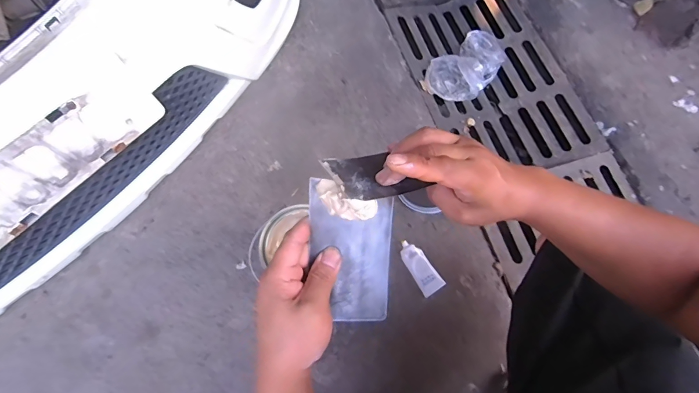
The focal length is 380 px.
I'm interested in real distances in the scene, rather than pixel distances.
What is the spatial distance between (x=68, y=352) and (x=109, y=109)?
21.56 inches

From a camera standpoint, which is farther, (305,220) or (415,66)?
(415,66)

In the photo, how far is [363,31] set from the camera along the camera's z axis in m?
1.06

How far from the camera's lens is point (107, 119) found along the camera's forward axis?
67.3 centimetres

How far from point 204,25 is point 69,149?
0.34 m

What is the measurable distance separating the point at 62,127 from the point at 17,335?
529mm

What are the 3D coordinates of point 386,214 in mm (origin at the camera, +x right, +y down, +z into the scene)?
(33, 16, 335)

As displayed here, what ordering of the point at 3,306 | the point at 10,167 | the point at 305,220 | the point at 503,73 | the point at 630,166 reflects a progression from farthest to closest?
1. the point at 503,73
2. the point at 630,166
3. the point at 3,306
4. the point at 10,167
5. the point at 305,220

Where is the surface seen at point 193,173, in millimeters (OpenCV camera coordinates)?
(-389, -57, 933)

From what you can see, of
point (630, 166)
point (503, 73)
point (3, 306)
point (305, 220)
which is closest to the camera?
point (305, 220)

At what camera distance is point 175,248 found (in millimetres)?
876

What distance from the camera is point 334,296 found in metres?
0.35

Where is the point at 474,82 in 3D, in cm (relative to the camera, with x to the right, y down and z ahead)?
(33.9, -30.9, 101.8)

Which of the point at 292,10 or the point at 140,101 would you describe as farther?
the point at 292,10

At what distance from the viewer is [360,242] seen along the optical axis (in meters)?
0.34

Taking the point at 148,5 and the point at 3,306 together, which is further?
the point at 3,306

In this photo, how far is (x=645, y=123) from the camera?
3.207ft

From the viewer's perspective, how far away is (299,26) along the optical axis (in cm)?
108.2

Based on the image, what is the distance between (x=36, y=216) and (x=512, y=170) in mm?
806

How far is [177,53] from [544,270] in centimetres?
75.5

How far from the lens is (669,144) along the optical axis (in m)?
0.96

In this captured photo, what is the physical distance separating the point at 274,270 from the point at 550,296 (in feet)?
1.36

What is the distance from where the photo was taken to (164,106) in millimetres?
772
